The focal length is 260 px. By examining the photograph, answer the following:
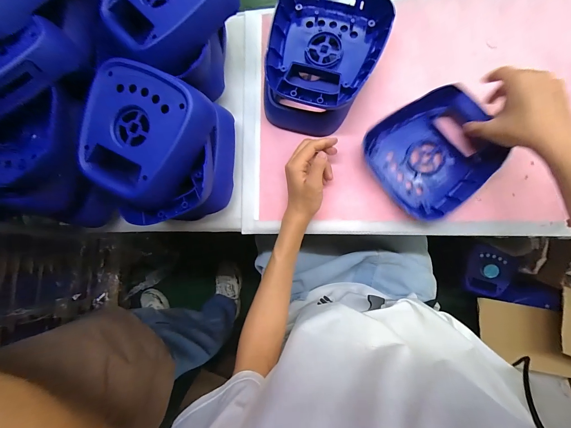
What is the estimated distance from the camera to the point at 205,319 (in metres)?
0.831

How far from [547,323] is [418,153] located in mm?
780

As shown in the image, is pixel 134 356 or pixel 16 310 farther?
pixel 16 310

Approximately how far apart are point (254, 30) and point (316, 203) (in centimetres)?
35.1

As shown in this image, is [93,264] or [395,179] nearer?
[395,179]

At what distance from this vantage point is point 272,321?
15.21 inches

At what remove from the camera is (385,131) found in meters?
0.423

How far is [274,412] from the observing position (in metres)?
0.253

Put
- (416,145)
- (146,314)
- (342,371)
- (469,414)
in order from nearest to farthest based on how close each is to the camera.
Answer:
(469,414), (342,371), (416,145), (146,314)

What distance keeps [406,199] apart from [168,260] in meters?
1.178

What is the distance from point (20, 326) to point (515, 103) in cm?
133.0

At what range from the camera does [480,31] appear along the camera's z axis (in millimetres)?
427

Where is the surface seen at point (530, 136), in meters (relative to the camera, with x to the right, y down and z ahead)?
(0.284, -0.090, 0.304)

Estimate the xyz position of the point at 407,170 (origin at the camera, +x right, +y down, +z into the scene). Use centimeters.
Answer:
(19.6, -6.9, 41.9)

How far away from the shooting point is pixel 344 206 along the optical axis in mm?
431

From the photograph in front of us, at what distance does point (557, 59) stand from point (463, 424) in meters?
0.534

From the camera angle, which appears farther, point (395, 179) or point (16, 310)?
point (16, 310)

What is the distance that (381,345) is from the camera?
0.392 metres

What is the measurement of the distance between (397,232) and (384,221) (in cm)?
2.7

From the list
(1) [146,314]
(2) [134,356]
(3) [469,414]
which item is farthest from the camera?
(1) [146,314]

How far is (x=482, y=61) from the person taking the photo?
0.424 m

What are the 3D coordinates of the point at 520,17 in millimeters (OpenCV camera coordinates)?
(375, -314, 418)

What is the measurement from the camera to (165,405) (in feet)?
1.659
